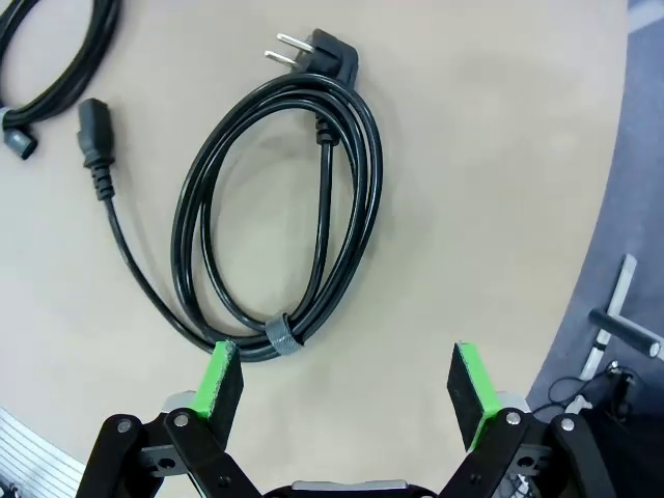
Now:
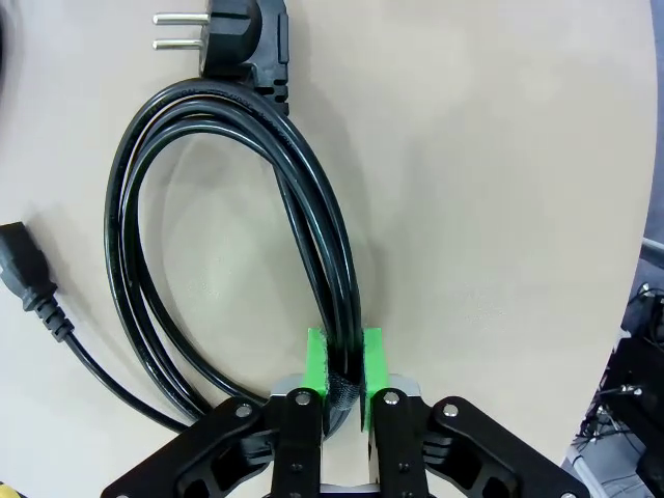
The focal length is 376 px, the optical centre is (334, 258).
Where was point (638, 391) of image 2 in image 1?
hidden
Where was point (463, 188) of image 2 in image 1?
[450, 202]
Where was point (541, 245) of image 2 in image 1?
[499, 255]
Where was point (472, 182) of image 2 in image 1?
[457, 199]
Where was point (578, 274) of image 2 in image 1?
[526, 284]
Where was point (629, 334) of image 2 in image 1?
[590, 405]
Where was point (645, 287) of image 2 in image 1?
[614, 364]
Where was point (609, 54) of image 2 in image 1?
[579, 129]
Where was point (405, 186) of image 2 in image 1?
[410, 191]
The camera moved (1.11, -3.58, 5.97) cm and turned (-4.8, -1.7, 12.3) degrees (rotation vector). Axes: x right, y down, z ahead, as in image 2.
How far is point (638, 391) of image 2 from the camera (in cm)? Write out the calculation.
Match in image 1: hidden, so can't triangulate
Depth by eye ≈ 88.0 cm
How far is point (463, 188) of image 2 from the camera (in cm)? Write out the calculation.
Match in image 1: (450, 202)
Lens distortion: small
Without the rotation = (450, 202) rotated by (4.8, 1.7, -12.3) degrees = (446, 143)
Disparity in y = 143 - 188 = -45 px
Pixels from centre = 143 - 258 = -115 px
Depth = (focal length · move down - pixels from centre · move ahead) / disparity = (376 · (-3.58) - (-115) · 5.97) / (-45) = (-1346.08 - (-686.55)) / (-45) = -659.53 / (-45) = 14.7 cm
